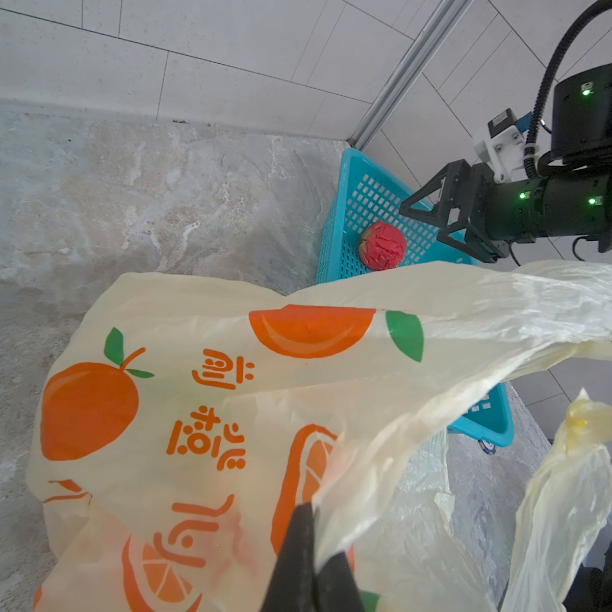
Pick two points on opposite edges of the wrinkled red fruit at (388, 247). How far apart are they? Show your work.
True size ≈ 7.6 cm
Edge pixels: (359, 243), (405, 250)
Size in pixels = √((405 − 359)² + (250 − 243)²) = 47 px
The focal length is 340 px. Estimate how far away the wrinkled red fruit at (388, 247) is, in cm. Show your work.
Depth = focal length × true size / size in pixels = 340 × 7.6 / 47 = 55.0 cm
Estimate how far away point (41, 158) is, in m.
0.350
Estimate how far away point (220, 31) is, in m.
0.442
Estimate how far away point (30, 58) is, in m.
0.361
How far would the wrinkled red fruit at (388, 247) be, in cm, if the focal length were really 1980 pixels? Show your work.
Depth = focal length × true size / size in pixels = 1980 × 7.6 / 47 = 320.2 cm
